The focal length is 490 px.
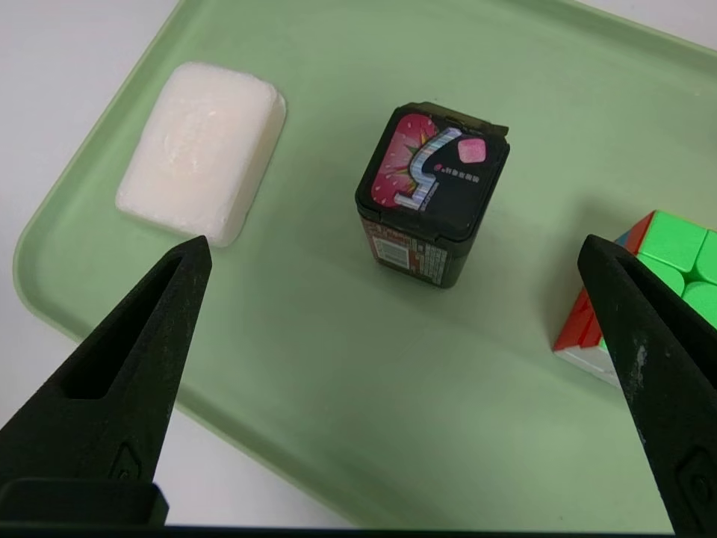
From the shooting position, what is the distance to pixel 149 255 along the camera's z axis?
25.2 cm

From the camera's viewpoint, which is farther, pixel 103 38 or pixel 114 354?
pixel 103 38

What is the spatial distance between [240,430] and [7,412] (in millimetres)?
125

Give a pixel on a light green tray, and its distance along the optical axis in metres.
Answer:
(332, 388), 0.226 metres

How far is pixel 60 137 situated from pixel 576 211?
285 millimetres

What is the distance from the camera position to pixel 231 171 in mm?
228

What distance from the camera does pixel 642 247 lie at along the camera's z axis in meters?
0.170

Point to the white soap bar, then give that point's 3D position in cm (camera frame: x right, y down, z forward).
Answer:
(202, 152), at (-7.5, -5.6, 23.1)

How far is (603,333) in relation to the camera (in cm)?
10.7

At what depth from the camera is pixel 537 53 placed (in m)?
0.254

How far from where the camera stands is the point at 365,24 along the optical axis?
27.0cm

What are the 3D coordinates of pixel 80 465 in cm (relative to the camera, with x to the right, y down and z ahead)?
(-3.6, 2.5, 6.2)

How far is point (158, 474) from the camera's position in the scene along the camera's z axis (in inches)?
8.92

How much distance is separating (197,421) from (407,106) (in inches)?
6.60

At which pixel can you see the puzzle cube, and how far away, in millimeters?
(705, 299), 163 millimeters

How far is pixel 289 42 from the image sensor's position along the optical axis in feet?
0.895

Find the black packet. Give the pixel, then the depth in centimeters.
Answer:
[431,187], 15.9 centimeters

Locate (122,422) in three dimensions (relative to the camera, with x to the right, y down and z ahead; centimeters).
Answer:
(-3.6, 2.3, 7.3)

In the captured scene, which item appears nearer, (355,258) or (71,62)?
(355,258)

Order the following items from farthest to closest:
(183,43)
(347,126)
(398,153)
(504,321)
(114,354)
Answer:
(183,43), (347,126), (504,321), (398,153), (114,354)

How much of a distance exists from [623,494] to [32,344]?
0.291 meters
